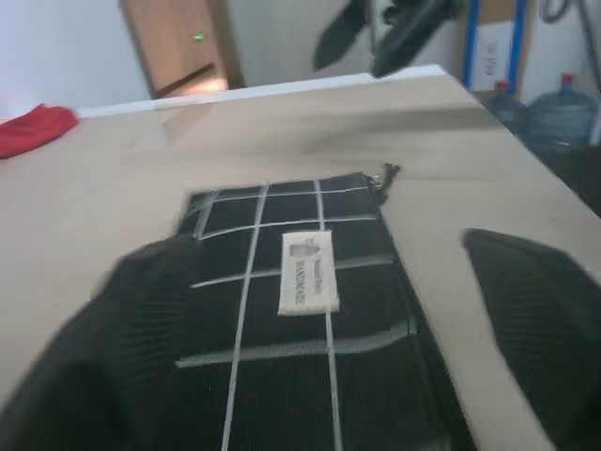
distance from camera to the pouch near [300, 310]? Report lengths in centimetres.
Its depth is about 16.4 centimetres.
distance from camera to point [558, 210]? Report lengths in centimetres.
Its depth is about 22.1 centimetres.
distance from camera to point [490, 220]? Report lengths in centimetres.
Its depth is about 22.0 centimetres.
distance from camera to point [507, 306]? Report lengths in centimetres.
Its depth is about 7.7 centimetres.
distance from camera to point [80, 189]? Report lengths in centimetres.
Its depth is about 37.8 centimetres.
